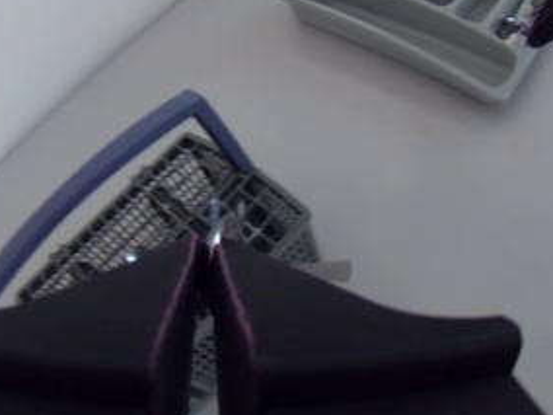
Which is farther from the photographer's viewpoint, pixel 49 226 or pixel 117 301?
pixel 49 226

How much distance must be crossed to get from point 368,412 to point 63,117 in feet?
2.349

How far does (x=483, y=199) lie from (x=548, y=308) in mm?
126

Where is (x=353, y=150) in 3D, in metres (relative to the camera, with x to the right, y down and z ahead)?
(0.084, -0.059, 0.473)

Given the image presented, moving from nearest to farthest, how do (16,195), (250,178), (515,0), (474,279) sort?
(250,178) < (474,279) < (515,0) < (16,195)

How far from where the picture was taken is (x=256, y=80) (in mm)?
568

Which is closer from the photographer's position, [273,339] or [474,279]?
[273,339]

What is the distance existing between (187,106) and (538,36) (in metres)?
0.205

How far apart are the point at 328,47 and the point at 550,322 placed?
1.429ft

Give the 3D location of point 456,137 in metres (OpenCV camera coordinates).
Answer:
(0.196, -0.068, 0.445)

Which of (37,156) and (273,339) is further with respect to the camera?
(37,156)

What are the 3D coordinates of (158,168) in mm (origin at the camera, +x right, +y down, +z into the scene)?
(-101, -33, 368)

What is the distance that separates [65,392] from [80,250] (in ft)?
1.088

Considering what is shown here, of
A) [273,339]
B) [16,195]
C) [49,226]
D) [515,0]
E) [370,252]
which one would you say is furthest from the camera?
[16,195]

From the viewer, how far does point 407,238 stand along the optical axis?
1.330 feet

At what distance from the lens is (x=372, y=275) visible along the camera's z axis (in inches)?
15.60

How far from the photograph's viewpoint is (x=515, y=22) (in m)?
0.481

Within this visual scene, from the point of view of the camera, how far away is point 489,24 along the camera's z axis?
464mm

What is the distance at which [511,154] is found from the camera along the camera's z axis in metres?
0.416

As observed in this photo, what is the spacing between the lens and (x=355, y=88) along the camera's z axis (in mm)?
517

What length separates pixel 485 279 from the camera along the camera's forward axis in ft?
1.190

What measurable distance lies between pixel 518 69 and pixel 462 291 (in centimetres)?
25.5

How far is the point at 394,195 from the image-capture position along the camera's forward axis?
432 mm
